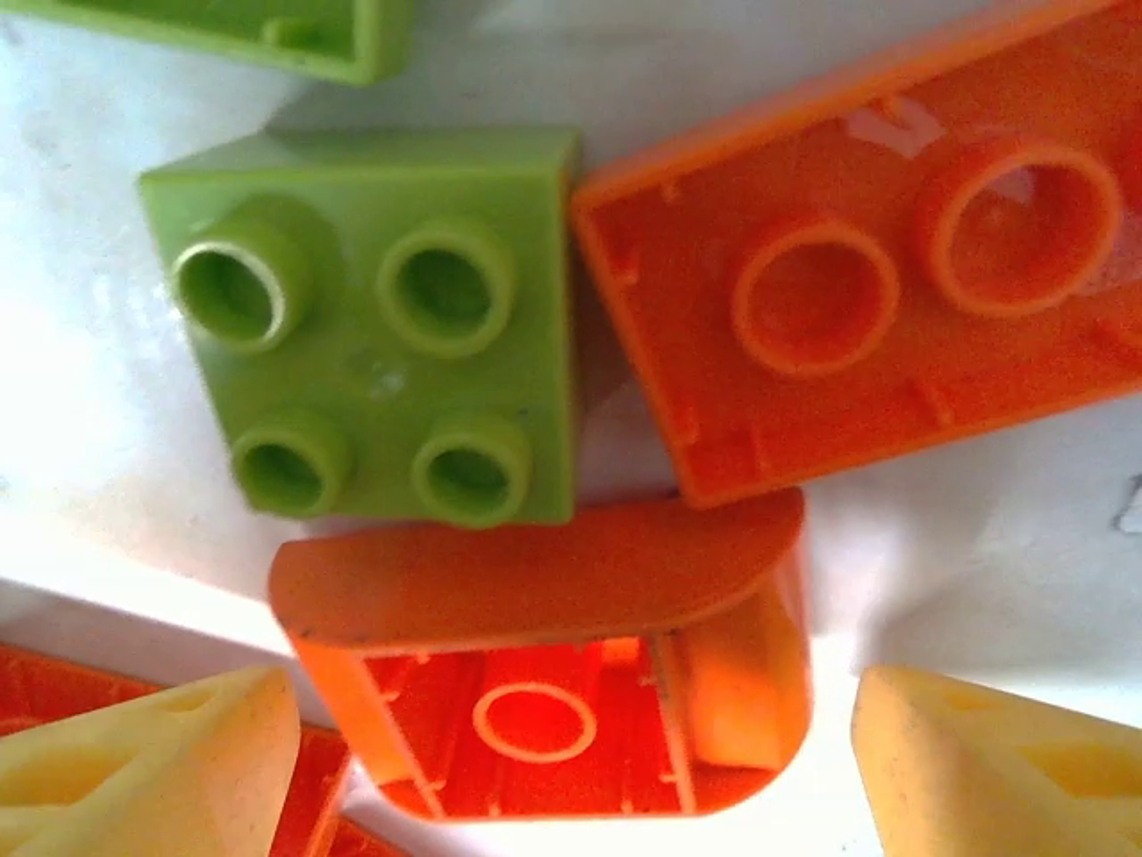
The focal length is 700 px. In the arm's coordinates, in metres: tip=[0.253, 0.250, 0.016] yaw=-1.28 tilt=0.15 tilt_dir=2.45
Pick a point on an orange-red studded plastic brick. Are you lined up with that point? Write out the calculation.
Orange-red studded plastic brick: pixel (45, 688)
Spot straight below the gripper: (576, 701)
Gap right in the picture ≈ -0.085 m
Gap up in the picture ≈ -0.012 m
Picture right, in the arm's axes = (cos(yaw), sin(yaw)) = (cos(-1.28), sin(-1.28)) = (0.287, -0.958)
Picture up, in the arm's axes = (-sin(yaw), cos(yaw)) = (0.958, 0.287)
Move = gap right × picture right + gap up × picture up = -0.085 × (0.287, -0.958) + (-0.012) × (0.958, 0.287) = (-0.036, 0.078) m
Goal = tip + move = (0.253, 0.250) + (-0.036, 0.078) = (0.217, 0.328) m
Length of the move = √((-0.036)² + 0.078²) = 0.086 m
Lined up (within 0.02 m)? 0.086 ≥ 0.02, so no
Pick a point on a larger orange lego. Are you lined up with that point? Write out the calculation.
Larger orange lego: pixel (609, 665)
Spot straight below the gripper: (576, 701)
Gap right in the picture ≈ 0.005 m
Gap up in the picture ≈ 0.013 m
Picture right, in the arm's axes = (cos(yaw), sin(yaw)) = (cos(-1.28), sin(-1.28)) = (0.287, -0.958)
Picture up, in the arm's axes = (-sin(yaw), cos(yaw)) = (0.958, 0.287)
Move = gap right × picture right + gap up × picture up = 0.005 × (0.287, -0.958) + 0.013 × (0.958, 0.287) = (0.014, -0.001) m
Goal = tip + move = (0.253, 0.250) + (0.014, -0.001) = (0.267, 0.249) m
Length of the move = √(0.014² + (-0.001)²) = 0.014 m
Lined up (within 0.02 m)? 0.014 < 0.02, so yes
